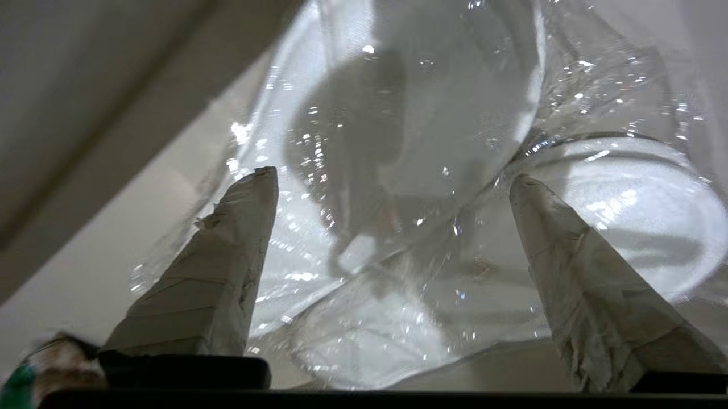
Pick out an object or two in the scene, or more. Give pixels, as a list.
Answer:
- back slipper [397, 113]

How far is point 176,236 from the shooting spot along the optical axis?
23.8 cm
